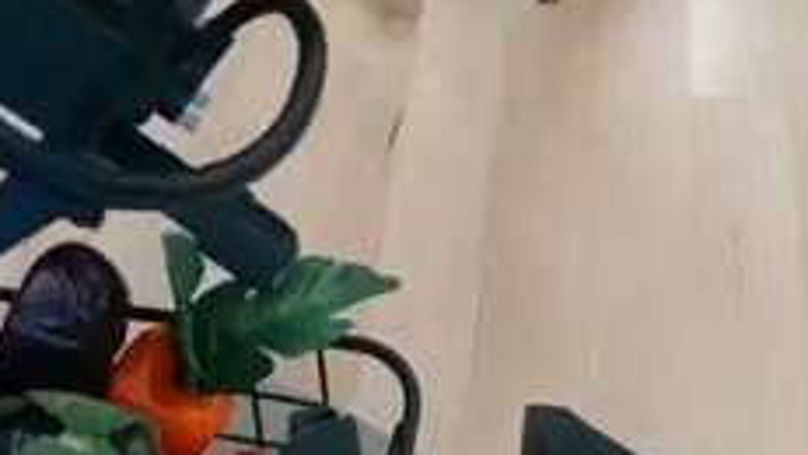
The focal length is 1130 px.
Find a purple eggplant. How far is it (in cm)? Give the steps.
Pixel: (61, 344)
Opposite edges: (8, 320), (124, 320)
Size in the image = 124 - 8 = 116 px
Real size ≈ 3.4 cm
Distance = focal length * real size / size in the image = 1130 * 3.4 / 116 = 33.1 cm
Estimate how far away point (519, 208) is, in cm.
53.7
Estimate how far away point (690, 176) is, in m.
0.540
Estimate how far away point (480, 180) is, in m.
0.549
